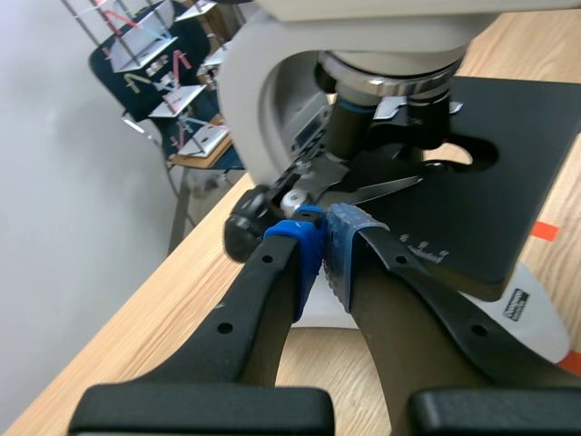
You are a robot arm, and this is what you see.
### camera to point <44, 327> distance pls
The distance between the lens and point <44, 327> is 43.4 inches.

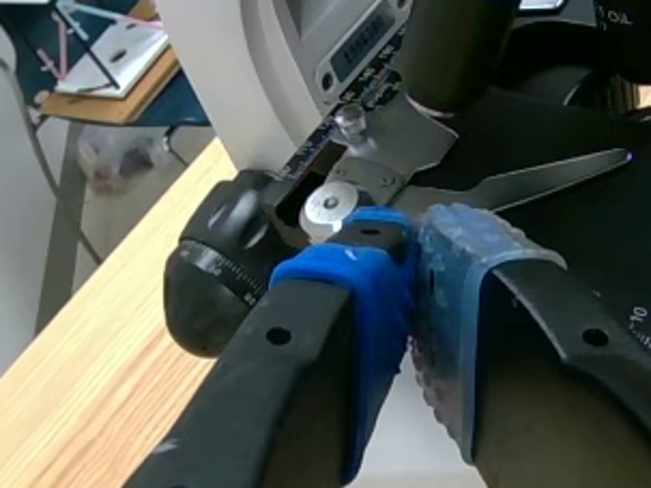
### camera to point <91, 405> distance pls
The distance between the lens and point <91, 405> is 17.9 inches.

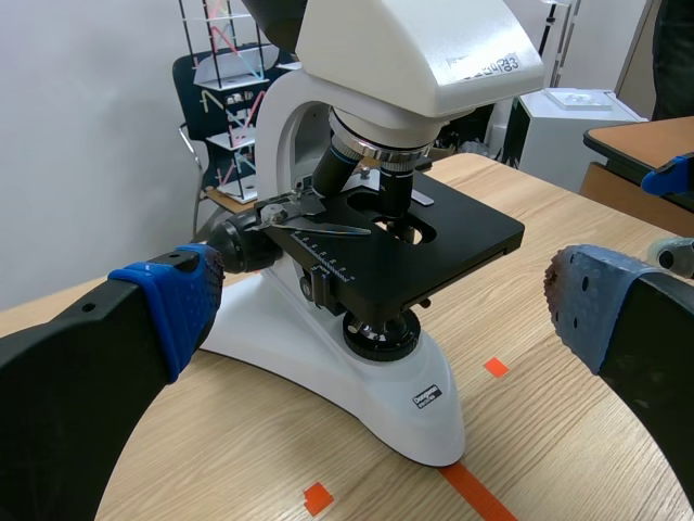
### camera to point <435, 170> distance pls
The distance between the lens and point <435, 170> is 32.1 inches.

